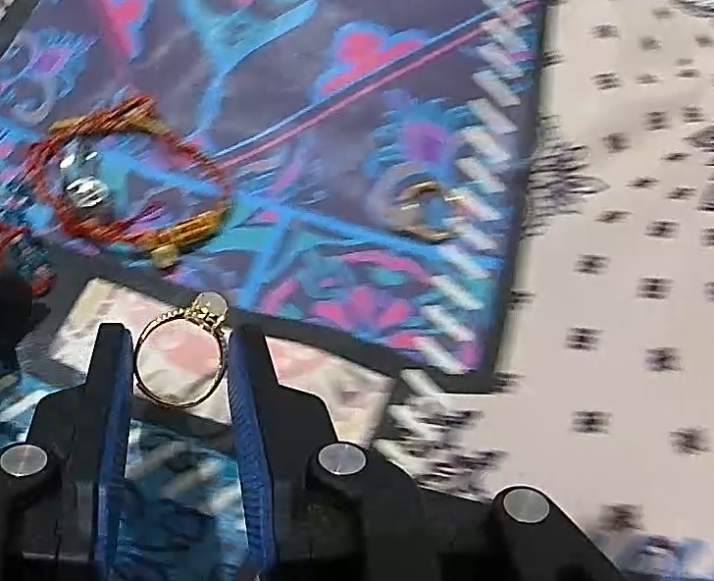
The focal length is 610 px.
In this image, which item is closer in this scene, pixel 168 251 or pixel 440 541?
pixel 440 541

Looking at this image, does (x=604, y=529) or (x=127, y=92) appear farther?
(x=127, y=92)

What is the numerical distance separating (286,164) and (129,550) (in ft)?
0.387

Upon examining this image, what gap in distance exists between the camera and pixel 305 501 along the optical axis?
0.080 meters

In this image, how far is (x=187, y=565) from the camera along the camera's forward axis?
0.124 metres

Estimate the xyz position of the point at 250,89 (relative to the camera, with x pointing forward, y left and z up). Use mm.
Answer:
(185, 33, 64)

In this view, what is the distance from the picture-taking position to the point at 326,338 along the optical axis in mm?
154

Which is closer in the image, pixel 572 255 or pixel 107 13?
pixel 572 255

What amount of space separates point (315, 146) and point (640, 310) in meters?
0.107

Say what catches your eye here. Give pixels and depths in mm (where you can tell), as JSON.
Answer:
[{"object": "bed", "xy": [680, 234], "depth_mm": 146}, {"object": "gold ring", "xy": [179, 351]}]

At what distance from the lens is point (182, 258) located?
0.532 feet

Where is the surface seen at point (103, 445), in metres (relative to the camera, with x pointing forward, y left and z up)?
(0.082, 0.036, -0.024)

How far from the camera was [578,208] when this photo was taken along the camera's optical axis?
6.81 inches

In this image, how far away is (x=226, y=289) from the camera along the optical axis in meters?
0.159

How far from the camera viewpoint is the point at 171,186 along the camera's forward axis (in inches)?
6.85

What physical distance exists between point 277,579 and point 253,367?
0.042 meters

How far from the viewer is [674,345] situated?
0.127m

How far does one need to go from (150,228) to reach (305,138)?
5.5 cm
